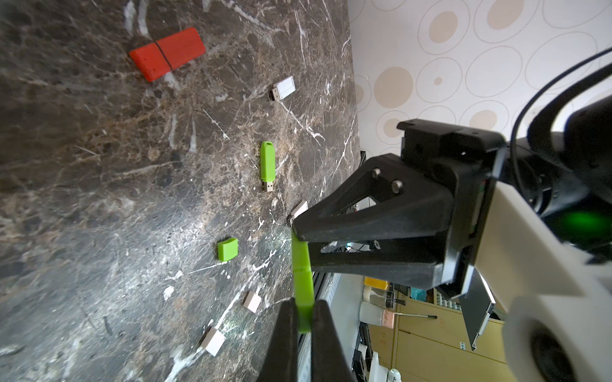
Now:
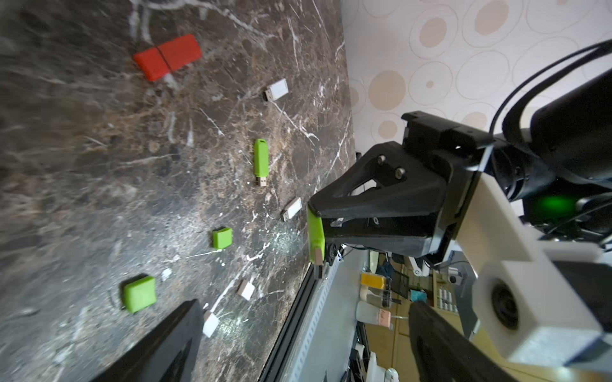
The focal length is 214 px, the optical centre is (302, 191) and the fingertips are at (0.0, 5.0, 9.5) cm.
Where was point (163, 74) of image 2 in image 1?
[163, 73]
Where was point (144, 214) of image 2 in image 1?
[143, 229]
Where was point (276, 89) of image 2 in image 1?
[283, 87]
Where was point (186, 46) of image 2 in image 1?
[188, 41]
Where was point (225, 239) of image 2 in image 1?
[230, 250]
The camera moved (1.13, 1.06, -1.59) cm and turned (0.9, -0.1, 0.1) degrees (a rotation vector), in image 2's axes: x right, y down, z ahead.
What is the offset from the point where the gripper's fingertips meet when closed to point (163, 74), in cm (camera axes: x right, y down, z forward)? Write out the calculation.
In image 1: (163, 73)
Lens distortion: small
With the camera's turn undone = (163, 73) rotated by (-0.9, 0.1, -0.1) degrees = (165, 78)
Parallax in y = 78 - 74 = 4 px, too small to triangulate
Depth by eye ~ 16.2 cm
Right of the camera ~ -10.6 cm
Down from the camera ~ -8.3 cm
From the fingertips = (right, down, depth) - fingertips = (-10.6, -8.3, 16.2) - (0.0, 5.0, 9.5) = (-10.6, -13.3, 6.7) cm
Between the fingers? no
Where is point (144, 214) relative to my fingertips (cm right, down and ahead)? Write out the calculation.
In image 1: (143, 229)
Lens distortion: small
With the camera's turn undone = (143, 229) rotated by (-0.9, 0.1, -0.1) degrees = (143, 233)
Parallax in y = 233 - 214 = 19 px
Pixels from centre = 233 - 191 = 42 px
Depth = (focal length * move down - pixels from centre * move ahead) / parallax = (214 * 1.06 - 42 * (-1.59)) / 19 = (226.84 - (-66.78)) / 19 = 293.62 / 19 = 15.5 cm
Right of the camera = (x - centre x) * depth / focal length = (144 - 302) * 15.5 / 214 = -11.4 cm
Down from the camera = (y - centre y) * depth / focal length = (214 - 191) * 15.5 / 214 = 1.7 cm
From the fingertips = (right, down, depth) - fingertips = (-11.4, 1.7, 15.5) - (0.0, 5.0, 9.5) = (-11.4, -3.3, 6.0) cm
Between the fingers? no
